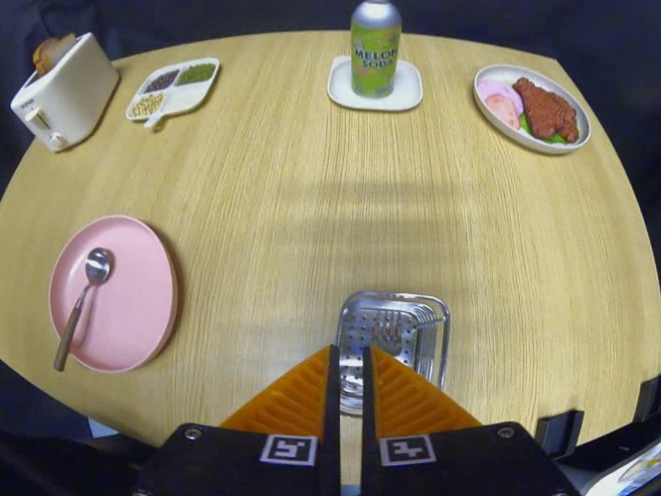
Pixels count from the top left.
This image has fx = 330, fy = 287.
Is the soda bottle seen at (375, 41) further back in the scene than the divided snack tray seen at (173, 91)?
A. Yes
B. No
B.
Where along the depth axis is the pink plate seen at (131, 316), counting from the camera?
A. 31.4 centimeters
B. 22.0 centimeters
A.
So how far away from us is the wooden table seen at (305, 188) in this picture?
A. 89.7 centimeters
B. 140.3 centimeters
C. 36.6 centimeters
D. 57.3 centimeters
C.
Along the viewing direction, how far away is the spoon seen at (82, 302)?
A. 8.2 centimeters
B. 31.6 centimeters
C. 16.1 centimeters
B.
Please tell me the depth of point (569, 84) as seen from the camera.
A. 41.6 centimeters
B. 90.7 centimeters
A.
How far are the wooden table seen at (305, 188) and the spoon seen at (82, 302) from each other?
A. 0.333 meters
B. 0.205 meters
A.
